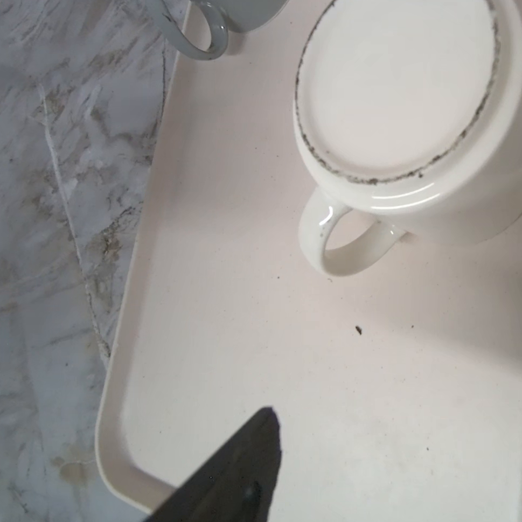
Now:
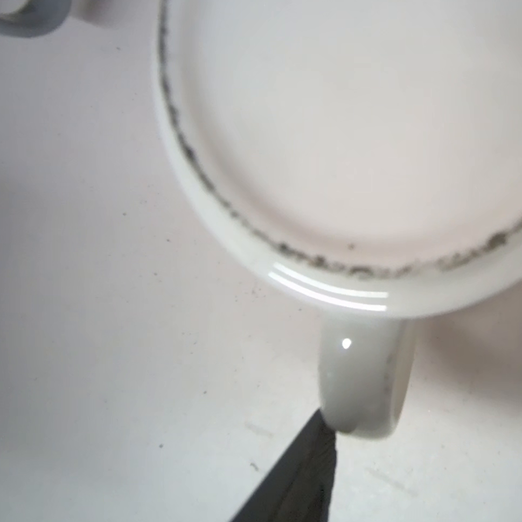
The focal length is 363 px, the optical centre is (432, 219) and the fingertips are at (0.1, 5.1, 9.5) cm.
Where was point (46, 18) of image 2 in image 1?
[218, 48]
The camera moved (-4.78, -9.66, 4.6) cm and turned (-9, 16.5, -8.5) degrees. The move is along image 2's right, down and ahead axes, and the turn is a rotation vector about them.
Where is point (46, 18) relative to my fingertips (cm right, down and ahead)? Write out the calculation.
Match in image 1: (218, 48)
Lens distortion: small
Corrected for the turn = (218, 48) rotated by (9, -16.5, 8.5) degrees = (49, -142)
Parallax in y = -142 - 18 = -160 px
Pixels from centre = -142 - 219 = -361 px
Depth = (focal length * move down - pixels from centre * move ahead) / parallax = (363 * (-9.66) - (-361) * 4.6) / (-160) = (-3506.58 - (-1660.6)) / (-160) = -1845.98 / (-160) = 11.5 cm
Right of the camera ≈ -12.3 cm
Down from the camera ≈ -5.9 cm
From the fingertips = (right, down, depth) - fingertips = (-12.3, -5.9, 11.5) - (0.1, 5.1, 9.5) = (-12.4, -11.0, 2.0) cm
If I closed now, would that point be between the fingertips? no
